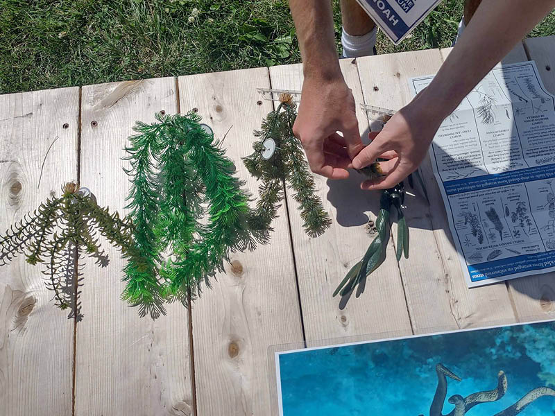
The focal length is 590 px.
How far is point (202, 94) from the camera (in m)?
0.97
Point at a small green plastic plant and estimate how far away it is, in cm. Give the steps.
Location: (284, 168)
Opposite edges: (269, 113), (311, 236)
Span in the image = √((311 − 269)² + (236 − 113)²) = 130 px
Physical span ≈ 19.6 cm
Distance = focal length × physical span / span in the image = 590 × 19.6 / 130 = 89.0 cm
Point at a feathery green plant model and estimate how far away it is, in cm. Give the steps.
Location: (181, 209)
Opposite edges: (180, 300), (186, 114)
Span in the image = √((186 − 180)² + (300 − 114)²) = 186 px
Physical span ≈ 27.6 cm
Distance = focal length × physical span / span in the image = 590 × 27.6 / 186 = 87.5 cm
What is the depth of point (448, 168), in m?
0.91
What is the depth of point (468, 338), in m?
0.81
